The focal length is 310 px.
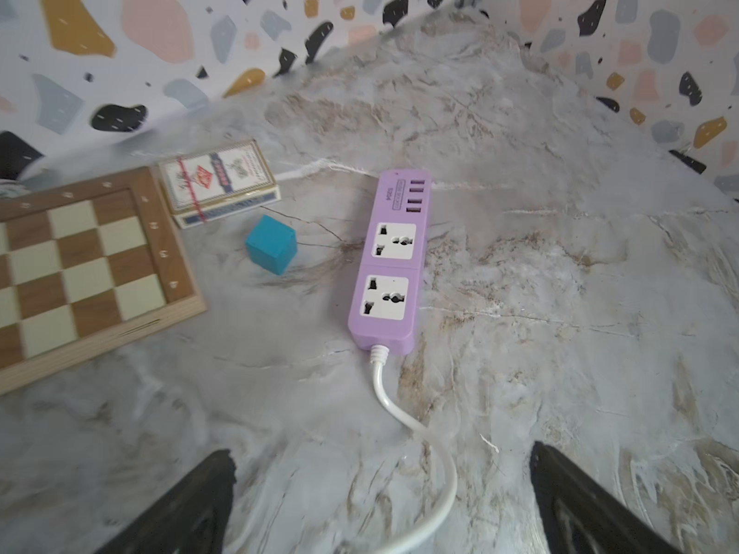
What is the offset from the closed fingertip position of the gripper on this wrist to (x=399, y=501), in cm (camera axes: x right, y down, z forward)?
(1.7, 9.2, 11.7)

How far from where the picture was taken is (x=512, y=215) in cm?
33.7

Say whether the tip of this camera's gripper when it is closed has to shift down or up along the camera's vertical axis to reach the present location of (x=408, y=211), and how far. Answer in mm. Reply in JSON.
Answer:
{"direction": "up", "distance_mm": 108}

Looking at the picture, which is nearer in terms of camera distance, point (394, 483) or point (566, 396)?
point (394, 483)

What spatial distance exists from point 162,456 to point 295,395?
89 millimetres

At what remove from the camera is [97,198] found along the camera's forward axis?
0.247 metres

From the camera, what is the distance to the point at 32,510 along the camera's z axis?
18.6cm

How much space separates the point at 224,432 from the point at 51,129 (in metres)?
0.292

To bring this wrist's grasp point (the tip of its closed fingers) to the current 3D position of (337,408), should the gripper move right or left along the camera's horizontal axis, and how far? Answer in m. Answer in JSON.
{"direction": "left", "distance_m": 0.028}

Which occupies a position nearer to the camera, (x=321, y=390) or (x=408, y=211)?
(x=321, y=390)

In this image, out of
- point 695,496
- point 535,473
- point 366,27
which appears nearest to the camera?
point 535,473

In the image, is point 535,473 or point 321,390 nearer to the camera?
point 535,473

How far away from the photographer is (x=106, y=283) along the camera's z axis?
0.220 meters

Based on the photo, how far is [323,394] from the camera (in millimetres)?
235

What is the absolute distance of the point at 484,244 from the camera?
0.315 meters

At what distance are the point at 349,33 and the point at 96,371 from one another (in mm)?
465

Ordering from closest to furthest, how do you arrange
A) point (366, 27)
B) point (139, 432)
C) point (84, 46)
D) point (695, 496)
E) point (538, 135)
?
point (139, 432) < point (695, 496) < point (84, 46) < point (538, 135) < point (366, 27)

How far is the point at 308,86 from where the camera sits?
1.248 ft

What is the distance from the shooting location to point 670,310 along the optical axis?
1.021 ft

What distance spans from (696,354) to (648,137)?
311 mm

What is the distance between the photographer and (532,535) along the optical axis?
210 mm

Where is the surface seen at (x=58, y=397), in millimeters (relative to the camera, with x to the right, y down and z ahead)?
(-205, 75, 212)

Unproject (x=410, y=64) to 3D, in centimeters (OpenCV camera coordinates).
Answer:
(5.6, -26.9, 42.9)

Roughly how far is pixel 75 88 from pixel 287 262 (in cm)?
22.8

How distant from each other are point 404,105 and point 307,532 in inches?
16.15

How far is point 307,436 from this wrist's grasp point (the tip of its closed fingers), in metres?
0.146

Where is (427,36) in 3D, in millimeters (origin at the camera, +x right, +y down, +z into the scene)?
(85, -329, 464)
